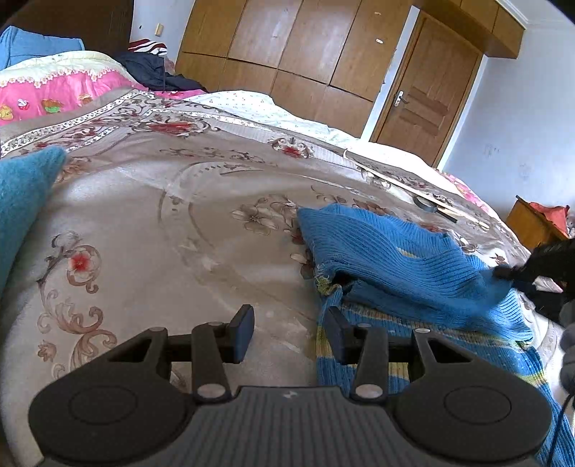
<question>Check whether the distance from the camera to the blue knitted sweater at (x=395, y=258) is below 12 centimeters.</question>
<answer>no</answer>
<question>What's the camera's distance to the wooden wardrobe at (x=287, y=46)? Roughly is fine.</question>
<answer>About 162 centimeters.</answer>
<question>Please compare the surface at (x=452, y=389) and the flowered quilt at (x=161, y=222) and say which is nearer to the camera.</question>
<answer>The surface at (x=452, y=389) is closer to the camera.</answer>
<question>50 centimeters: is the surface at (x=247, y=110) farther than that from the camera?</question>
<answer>yes</answer>
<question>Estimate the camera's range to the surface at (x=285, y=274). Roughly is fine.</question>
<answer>Somewhere near 22 centimeters.</answer>
